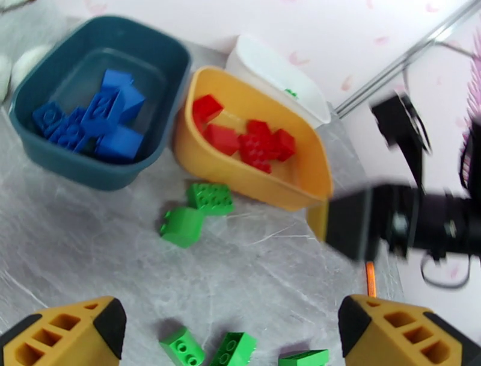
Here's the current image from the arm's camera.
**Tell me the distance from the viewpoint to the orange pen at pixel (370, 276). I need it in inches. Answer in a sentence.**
The camera is separated from the orange pen at pixel (370, 276) by 17.0 in.

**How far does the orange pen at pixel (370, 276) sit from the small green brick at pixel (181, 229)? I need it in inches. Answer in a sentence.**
Measured point to point, the small green brick at pixel (181, 229) and the orange pen at pixel (370, 276) are 16.0 in apart.

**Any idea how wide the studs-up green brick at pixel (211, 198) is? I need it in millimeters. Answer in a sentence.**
A grasp on the studs-up green brick at pixel (211, 198) requires a jaw opening of about 35 mm.

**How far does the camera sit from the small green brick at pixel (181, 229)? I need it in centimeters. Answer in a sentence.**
The range from the camera to the small green brick at pixel (181, 229) is 23.3 cm.

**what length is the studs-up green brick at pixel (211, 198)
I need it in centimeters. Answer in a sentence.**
Along its longest axis, the studs-up green brick at pixel (211, 198) measures 5.0 cm.

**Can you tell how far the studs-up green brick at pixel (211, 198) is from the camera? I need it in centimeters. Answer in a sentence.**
The camera is separated from the studs-up green brick at pixel (211, 198) by 28.0 cm.

